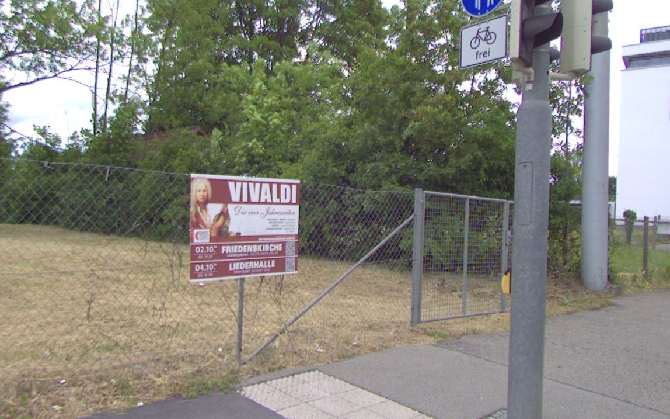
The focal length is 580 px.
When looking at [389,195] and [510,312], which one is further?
[389,195]

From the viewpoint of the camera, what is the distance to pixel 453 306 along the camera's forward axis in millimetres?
8426

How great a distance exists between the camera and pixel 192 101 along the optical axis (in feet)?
79.7

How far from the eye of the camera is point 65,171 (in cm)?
2480

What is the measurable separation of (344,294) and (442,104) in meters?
3.75

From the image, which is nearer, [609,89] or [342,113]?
[609,89]

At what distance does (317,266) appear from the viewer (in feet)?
35.6

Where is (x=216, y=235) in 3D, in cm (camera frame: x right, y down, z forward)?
(-98, 21, 473)

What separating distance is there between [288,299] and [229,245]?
345 centimetres

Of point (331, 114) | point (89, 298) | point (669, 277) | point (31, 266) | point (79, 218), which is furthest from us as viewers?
point (79, 218)

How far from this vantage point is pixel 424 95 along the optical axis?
1163 centimetres

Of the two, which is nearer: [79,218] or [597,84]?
[597,84]

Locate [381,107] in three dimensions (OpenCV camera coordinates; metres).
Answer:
(0.91, -1.95, 11.67)

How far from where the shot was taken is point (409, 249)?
11276 millimetres

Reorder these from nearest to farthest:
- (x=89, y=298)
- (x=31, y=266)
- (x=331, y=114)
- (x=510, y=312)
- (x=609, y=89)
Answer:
1. (x=89, y=298)
2. (x=510, y=312)
3. (x=31, y=266)
4. (x=609, y=89)
5. (x=331, y=114)

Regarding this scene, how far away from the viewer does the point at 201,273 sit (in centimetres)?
462

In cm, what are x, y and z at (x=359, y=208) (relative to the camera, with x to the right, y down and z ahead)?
(48, -3, 1168)

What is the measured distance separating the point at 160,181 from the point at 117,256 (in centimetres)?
758

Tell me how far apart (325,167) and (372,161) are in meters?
1.22

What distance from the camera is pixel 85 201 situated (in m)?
18.7

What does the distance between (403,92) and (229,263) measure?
25.0ft

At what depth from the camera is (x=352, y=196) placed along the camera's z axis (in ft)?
39.1

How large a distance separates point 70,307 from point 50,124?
20.9 m
